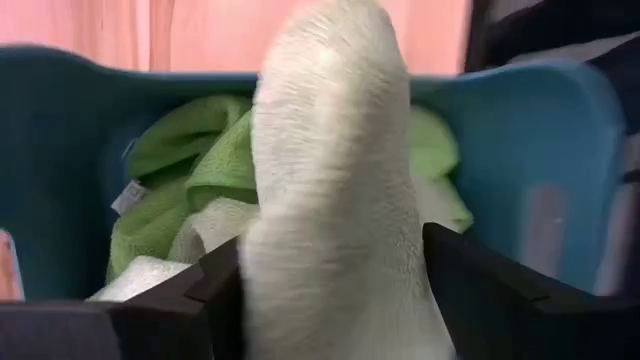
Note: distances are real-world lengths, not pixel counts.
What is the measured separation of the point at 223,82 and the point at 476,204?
0.605ft

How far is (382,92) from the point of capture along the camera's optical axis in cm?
7.9

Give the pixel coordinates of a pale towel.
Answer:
(335, 180)

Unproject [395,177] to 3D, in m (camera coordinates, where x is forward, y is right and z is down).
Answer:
(0.087, 0.020, -0.001)

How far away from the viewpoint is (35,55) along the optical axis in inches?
4.15

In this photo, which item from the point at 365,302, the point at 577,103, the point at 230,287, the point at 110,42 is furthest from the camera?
the point at 110,42

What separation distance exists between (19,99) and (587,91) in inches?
9.21

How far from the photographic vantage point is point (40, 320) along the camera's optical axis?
0.111ft

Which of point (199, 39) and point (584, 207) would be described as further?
point (199, 39)

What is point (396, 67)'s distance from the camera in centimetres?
8.2

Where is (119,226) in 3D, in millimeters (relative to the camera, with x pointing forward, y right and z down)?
(151, -95, 21)

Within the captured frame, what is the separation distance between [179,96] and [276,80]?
0.107 metres

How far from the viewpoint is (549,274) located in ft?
0.605

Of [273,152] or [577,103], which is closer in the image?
[273,152]

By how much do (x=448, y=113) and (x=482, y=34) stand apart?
0.307 feet

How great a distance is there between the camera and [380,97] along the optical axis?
7.9cm

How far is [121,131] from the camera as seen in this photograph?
18.3 centimetres

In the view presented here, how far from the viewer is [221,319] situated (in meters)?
0.064
